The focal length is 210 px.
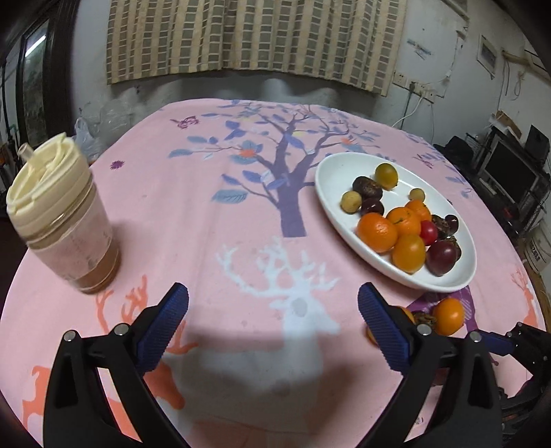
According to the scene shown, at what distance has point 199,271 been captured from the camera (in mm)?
171

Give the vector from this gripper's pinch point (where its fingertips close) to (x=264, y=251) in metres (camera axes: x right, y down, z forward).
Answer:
(-0.007, -0.012, 0.065)

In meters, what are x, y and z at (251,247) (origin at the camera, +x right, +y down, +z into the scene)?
(-0.020, 0.019, 0.197)

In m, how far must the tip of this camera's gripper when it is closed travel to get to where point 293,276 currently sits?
0.054

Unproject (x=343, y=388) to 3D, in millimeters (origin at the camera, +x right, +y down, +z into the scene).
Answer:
(51, 117, 115)

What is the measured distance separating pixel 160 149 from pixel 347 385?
0.394 m

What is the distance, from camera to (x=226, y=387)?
0.361 feet

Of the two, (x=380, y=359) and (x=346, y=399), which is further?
(x=380, y=359)

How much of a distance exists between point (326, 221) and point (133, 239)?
207 mm

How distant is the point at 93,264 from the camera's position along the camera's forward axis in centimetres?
12.1

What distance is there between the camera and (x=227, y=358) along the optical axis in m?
0.125

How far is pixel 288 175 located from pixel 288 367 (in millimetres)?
235

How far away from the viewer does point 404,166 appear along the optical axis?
39.3 cm

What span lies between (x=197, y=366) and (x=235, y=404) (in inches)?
1.46

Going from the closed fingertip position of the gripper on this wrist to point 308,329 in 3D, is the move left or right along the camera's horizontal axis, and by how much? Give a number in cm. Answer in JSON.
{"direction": "right", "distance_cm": 2.7}

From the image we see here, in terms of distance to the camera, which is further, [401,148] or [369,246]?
[401,148]

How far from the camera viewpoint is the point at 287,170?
0.297 m

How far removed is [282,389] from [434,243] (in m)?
0.211

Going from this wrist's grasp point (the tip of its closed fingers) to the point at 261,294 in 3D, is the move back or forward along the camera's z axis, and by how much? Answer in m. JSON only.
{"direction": "forward", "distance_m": 0.034}

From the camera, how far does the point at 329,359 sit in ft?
0.430

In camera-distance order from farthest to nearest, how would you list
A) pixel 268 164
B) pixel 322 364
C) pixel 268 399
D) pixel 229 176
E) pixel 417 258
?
pixel 268 164
pixel 229 176
pixel 417 258
pixel 322 364
pixel 268 399

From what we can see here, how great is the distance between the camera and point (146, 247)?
17.7 centimetres

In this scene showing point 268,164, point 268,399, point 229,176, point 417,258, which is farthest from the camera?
point 268,164

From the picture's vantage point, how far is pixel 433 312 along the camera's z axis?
0.153 m

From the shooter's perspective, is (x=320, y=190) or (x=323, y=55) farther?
(x=323, y=55)

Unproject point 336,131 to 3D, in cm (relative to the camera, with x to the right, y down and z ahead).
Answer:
(14.9, -22.3, 44.5)

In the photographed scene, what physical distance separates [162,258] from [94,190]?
0.283ft
